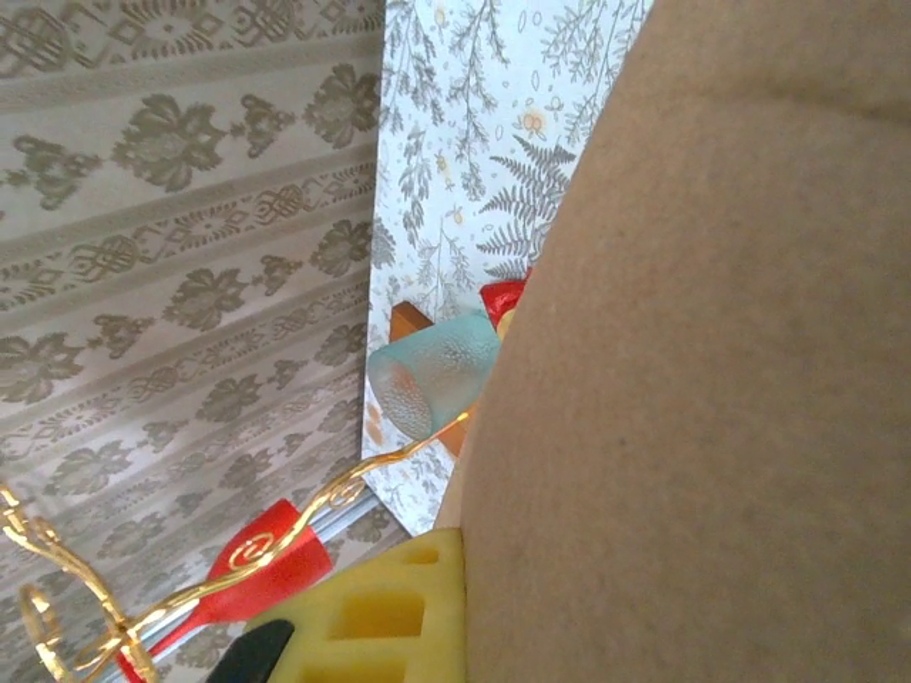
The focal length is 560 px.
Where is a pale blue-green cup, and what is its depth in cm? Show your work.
Location: (429, 376)
Edge pixels: (420, 331), (458, 414)
Span in pixels = sqrt((458 - 420)^2 + (414 - 331)^2) = 91 px
True span: about 6.7 cm
Depth = focal length * true span / span in pixels = 560 * 6.7 / 91 = 41.2 cm
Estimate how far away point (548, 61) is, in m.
0.315
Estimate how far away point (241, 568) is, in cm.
40.9
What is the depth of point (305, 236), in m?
0.499
